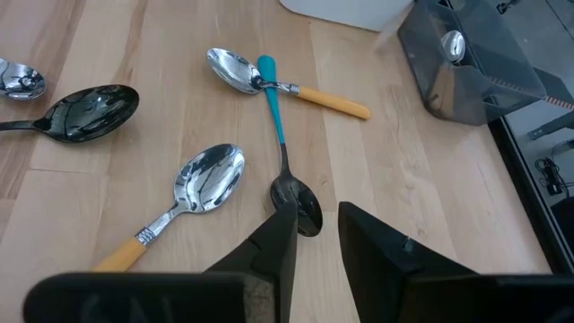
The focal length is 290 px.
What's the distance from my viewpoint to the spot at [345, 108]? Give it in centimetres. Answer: About 32.4 cm.
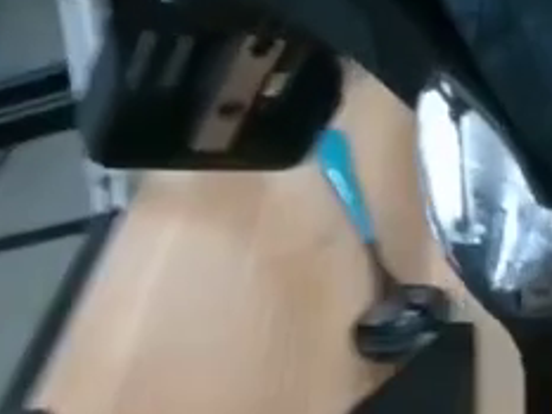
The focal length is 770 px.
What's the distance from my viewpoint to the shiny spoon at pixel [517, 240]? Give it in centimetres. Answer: About 9.7 cm.
